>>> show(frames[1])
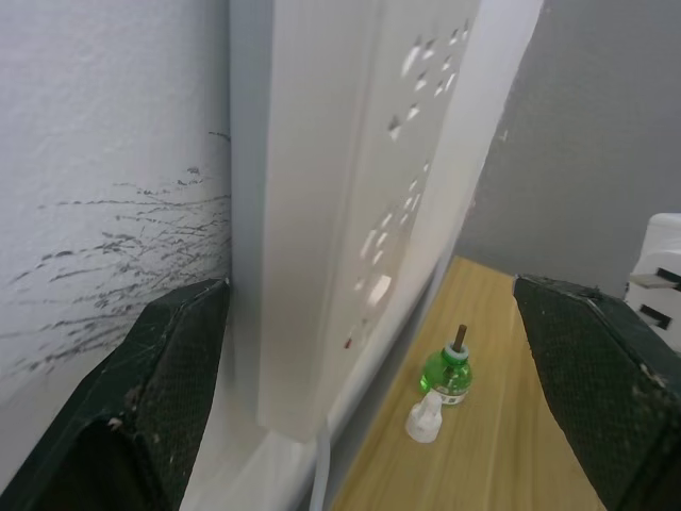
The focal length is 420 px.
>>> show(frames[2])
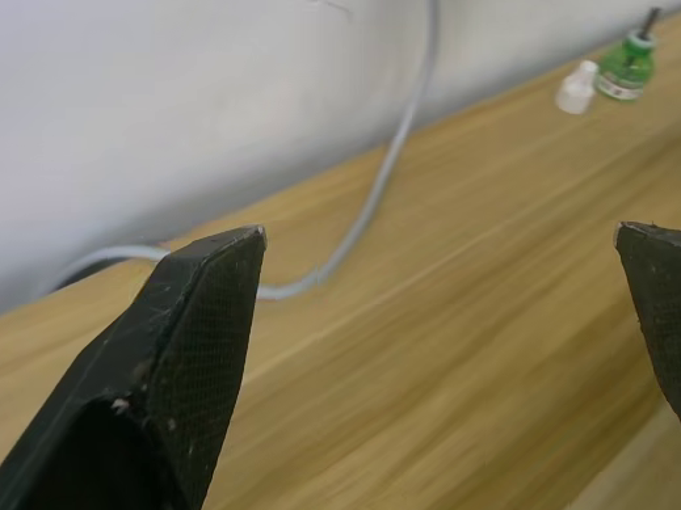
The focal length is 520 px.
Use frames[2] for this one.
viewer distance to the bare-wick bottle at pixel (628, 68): 41.9 cm
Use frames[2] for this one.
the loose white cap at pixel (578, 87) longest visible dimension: 4.1 cm
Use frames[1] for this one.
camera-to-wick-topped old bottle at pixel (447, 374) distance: 35.7 cm
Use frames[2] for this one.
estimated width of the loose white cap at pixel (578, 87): 2.5 cm
